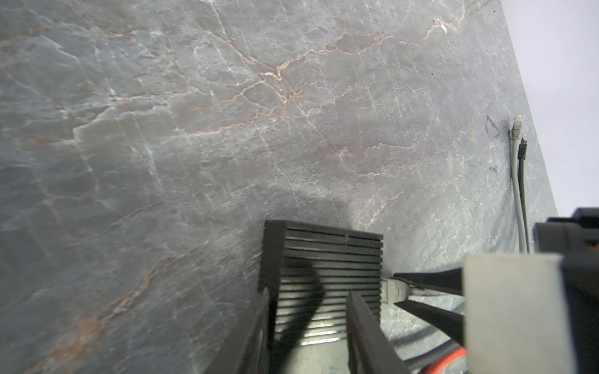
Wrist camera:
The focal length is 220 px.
- What's the as-the-crow-flies distance from the plug at pixel (395, 291) to the switch at pixel (324, 260)?
A) 48 millimeters B) 83 millimeters C) 28 millimeters D) 16 millimeters
- B
- Which has the larger depth value, pixel (255, 31) or pixel (116, 13)?
A) pixel (116, 13) B) pixel (255, 31)
- B
- Of the switch at pixel (324, 260) and pixel (322, 100), which lies nearer to the camera?
A) pixel (322, 100) B) the switch at pixel (324, 260)
- B
- Estimate the distance between the camera and the plug at pixel (395, 291).
A) 149 millimeters B) 295 millimeters C) 210 millimeters
- A
- Depth estimate for pixel (188, 29), please.
A) 78 millimeters B) 118 millimeters C) 51 millimeters D) 178 millimeters
- B
- Camera-to-pixel (460, 13) range?
A) 317 millimeters B) 529 millimeters
- A
- Pixel (440, 334) is how far from the camera?
A) 94 millimeters B) 185 millimeters
- B
